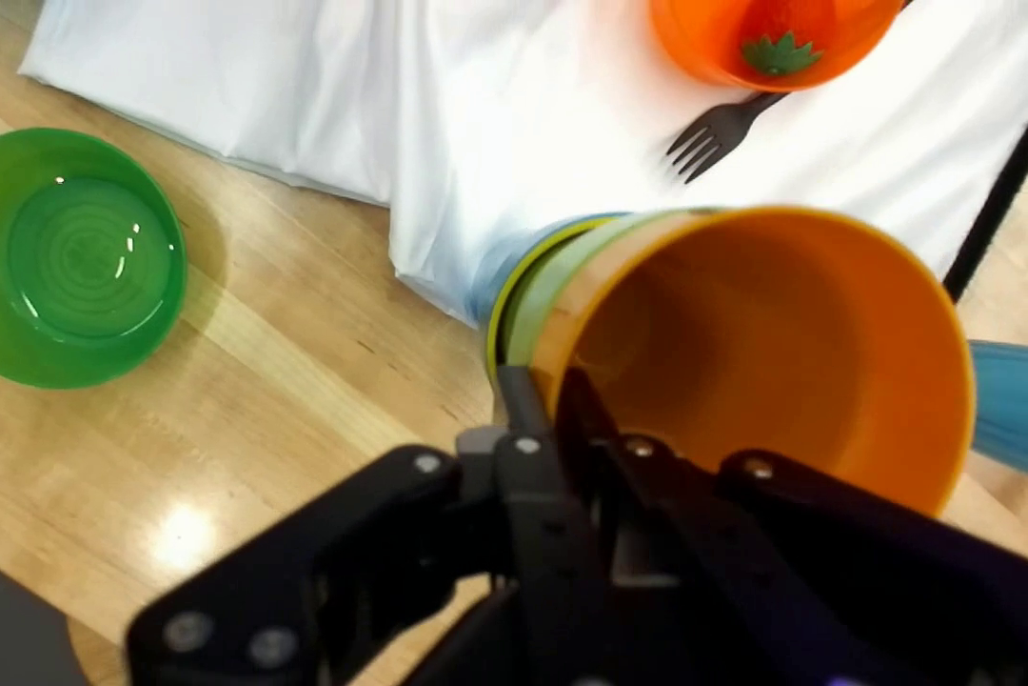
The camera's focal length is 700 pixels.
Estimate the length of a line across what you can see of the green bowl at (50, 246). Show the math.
Real size ≈ 12.0 cm
Edge pixels: (38, 386), (66, 131)
Size in pixels = √((66 - 38)² + (386 - 131)²) = 257 px
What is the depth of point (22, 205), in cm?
35.8
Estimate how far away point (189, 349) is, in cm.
37.9
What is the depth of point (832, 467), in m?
0.187
